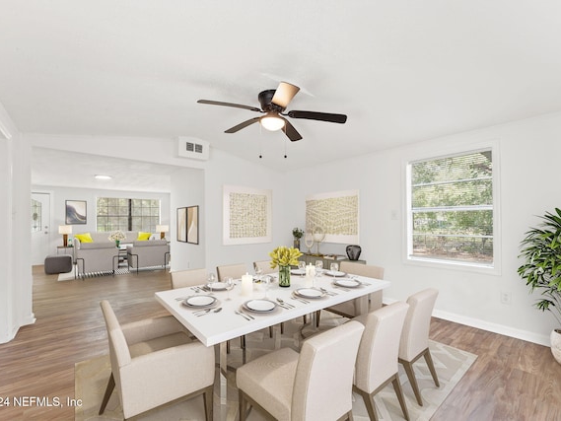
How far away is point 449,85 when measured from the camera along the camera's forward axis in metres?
2.43

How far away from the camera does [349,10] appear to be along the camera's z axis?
1.67m

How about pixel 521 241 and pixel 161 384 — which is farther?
pixel 521 241

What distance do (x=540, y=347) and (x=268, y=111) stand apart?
362 cm

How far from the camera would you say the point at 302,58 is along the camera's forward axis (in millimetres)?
2194

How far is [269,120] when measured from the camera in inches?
97.6

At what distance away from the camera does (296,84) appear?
102 inches

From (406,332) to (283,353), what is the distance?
0.87m

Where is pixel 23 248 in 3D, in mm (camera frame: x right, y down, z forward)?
(-3168, 473, 3477)

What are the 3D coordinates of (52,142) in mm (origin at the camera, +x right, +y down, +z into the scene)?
(-3049, -914, 3768)

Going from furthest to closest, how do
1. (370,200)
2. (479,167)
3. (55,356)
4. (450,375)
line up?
1. (370,200)
2. (479,167)
3. (55,356)
4. (450,375)

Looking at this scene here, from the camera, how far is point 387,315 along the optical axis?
157cm

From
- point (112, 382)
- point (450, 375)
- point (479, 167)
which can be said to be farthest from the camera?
point (479, 167)

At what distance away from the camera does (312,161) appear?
5092 millimetres

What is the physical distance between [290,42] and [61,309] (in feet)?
15.4

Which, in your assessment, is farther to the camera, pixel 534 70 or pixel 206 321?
pixel 534 70

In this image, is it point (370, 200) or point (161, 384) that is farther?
point (370, 200)

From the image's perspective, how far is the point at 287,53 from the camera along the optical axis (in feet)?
7.04

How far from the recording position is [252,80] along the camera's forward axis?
2587 millimetres

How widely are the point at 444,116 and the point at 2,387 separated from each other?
4.76 metres

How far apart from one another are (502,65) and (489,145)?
1.34 m

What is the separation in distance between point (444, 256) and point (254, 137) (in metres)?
3.26

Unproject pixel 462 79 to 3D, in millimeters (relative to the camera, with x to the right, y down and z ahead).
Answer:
(1590, -1142, 2328)
